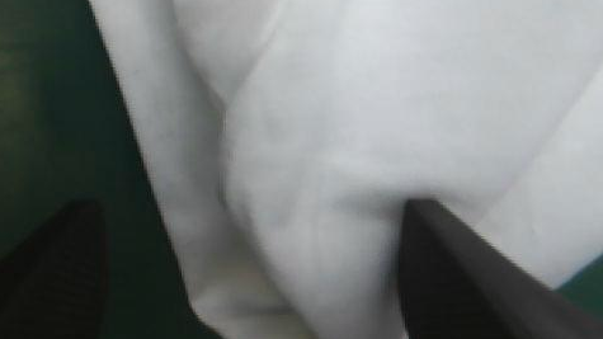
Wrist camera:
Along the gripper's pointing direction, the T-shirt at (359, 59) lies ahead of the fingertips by 0.3 in.
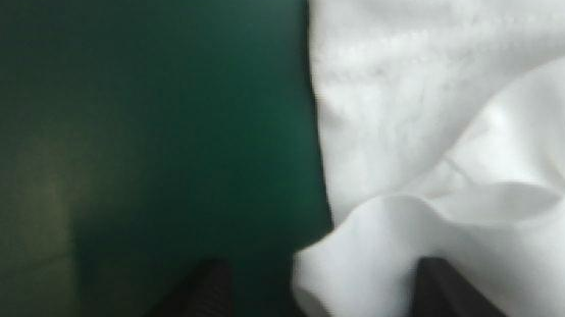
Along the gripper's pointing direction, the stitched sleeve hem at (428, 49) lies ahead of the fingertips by 0.6 in.
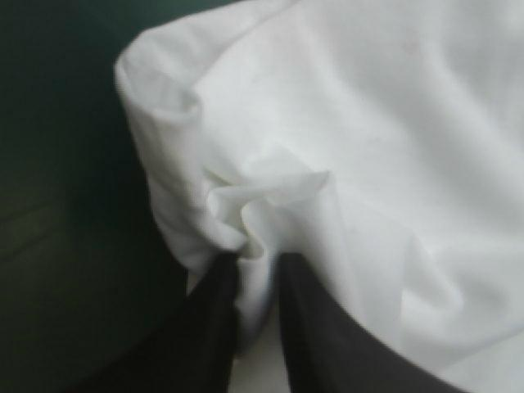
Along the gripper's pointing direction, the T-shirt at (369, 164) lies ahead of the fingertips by 1.1 in.
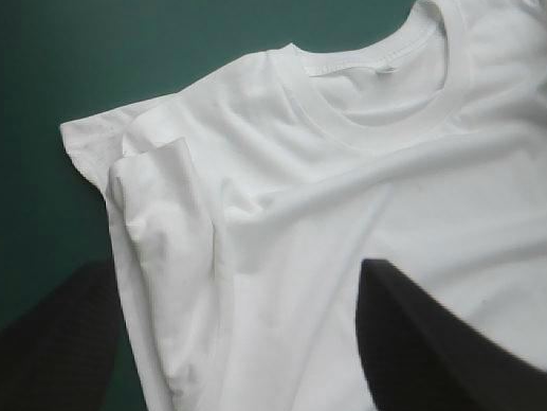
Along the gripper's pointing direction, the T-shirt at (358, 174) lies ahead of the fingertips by 10.8 in.
